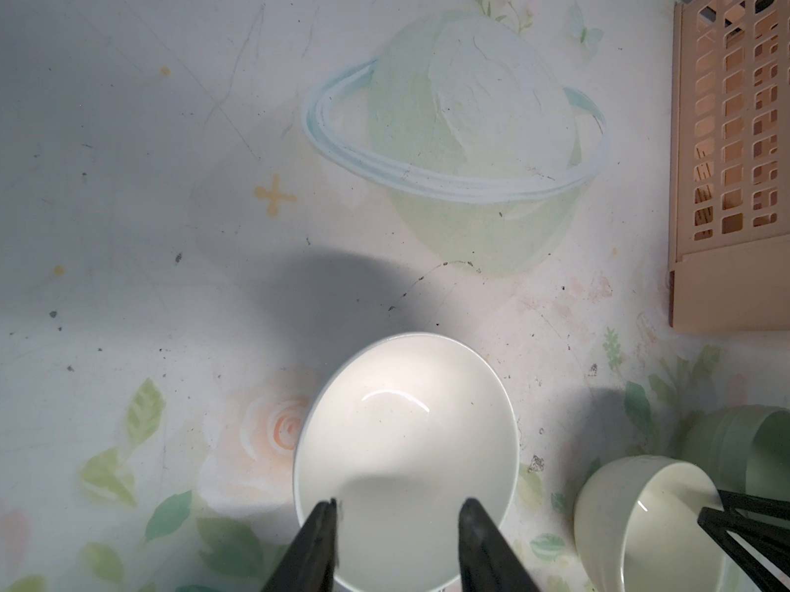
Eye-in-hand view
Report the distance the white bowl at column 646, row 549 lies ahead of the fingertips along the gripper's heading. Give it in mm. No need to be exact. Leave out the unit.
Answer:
102
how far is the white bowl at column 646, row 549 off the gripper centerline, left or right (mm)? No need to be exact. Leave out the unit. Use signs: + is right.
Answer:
+208
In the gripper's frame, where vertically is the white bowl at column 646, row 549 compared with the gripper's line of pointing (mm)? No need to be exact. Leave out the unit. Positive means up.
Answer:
-199
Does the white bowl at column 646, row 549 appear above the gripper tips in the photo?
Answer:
no
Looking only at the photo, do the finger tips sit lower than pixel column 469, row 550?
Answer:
no
